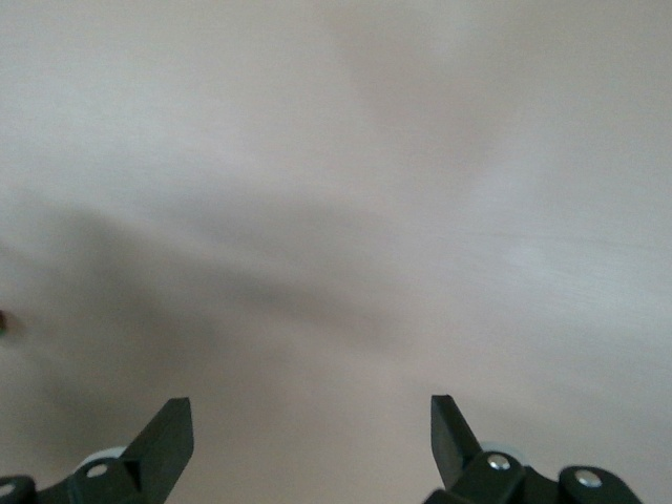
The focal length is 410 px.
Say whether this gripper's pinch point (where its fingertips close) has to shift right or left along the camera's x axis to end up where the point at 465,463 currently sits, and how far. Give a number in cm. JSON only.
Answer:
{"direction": "right", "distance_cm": 4.6}

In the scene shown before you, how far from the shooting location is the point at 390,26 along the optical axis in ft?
0.969

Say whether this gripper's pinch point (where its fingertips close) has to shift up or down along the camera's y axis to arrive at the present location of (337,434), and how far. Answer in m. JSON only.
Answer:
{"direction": "down", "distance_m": 0.080}

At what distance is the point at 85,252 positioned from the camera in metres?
0.335

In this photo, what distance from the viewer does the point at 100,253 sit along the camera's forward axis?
13.12 inches

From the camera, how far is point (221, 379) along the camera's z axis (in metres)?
0.324

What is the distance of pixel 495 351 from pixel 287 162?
209 millimetres

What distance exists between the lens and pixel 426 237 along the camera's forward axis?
0.299m

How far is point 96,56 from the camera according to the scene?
1.075ft

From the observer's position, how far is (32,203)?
34.1cm

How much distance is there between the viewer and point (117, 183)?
32.9 cm

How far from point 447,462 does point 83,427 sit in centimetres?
34.2

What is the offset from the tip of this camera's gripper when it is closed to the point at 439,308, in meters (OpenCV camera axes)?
(0.085, -0.019, 0.136)

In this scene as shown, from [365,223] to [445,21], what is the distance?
0.156 m

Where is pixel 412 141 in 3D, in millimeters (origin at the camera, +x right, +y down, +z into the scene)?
(54, -82, 297)

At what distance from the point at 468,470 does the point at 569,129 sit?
264 millimetres

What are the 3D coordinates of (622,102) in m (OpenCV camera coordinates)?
(0.196, -0.104, 0.278)

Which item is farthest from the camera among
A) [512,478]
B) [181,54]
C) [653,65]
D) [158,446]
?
[181,54]

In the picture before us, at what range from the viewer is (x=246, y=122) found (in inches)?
12.32

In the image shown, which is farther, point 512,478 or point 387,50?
point 387,50

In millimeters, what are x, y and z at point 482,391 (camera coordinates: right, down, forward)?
(106, 102, 299)

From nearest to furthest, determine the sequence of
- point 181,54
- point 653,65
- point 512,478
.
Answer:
1. point 512,478
2. point 653,65
3. point 181,54

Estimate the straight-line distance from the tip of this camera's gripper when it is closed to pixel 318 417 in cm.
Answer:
16.7

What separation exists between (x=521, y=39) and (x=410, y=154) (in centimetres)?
11.1

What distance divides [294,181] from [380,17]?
0.135 m

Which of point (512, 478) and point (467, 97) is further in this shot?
point (467, 97)

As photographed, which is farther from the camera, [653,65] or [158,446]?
[653,65]
